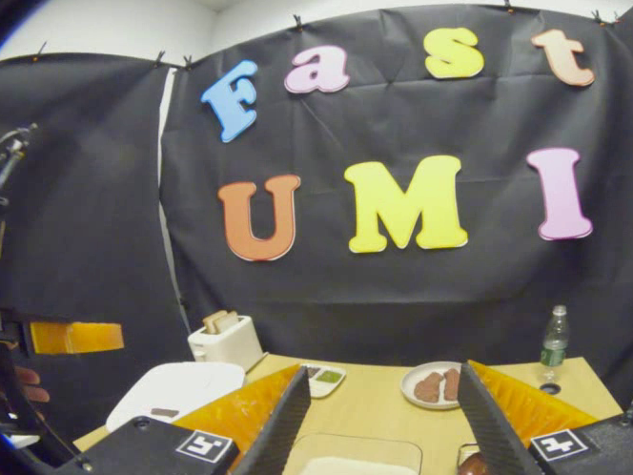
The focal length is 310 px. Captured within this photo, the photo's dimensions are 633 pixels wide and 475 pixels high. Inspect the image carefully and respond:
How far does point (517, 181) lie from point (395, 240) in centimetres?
42.0

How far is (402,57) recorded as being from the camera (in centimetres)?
89.4

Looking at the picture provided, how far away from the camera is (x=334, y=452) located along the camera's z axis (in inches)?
16.70

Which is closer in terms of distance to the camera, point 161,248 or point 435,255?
point 435,255

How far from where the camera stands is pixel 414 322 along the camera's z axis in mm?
829

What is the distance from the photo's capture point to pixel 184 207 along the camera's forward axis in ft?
3.77

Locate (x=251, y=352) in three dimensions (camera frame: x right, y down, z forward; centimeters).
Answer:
(-21.5, 39.2, 87.5)

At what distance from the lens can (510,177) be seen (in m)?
0.75

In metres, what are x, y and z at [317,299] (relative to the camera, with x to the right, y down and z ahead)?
(0.001, 0.221, 0.951)

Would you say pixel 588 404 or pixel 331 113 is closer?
pixel 588 404

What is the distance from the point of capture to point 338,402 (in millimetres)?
626

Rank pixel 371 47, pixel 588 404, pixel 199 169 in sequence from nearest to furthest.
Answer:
pixel 588 404 → pixel 371 47 → pixel 199 169

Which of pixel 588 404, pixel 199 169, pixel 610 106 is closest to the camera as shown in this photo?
pixel 588 404

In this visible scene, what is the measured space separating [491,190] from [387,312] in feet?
1.68

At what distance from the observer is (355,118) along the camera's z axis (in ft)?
3.13

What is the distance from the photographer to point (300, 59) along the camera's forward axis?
1.02 m

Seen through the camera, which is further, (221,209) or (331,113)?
(221,209)

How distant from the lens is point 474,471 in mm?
256

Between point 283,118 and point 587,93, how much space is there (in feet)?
3.60

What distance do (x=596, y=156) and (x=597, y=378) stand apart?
738mm

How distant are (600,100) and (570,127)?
0.685ft

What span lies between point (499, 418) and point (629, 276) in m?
0.98

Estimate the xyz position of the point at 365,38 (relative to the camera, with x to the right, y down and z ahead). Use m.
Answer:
(0.136, -0.871, 0.943)
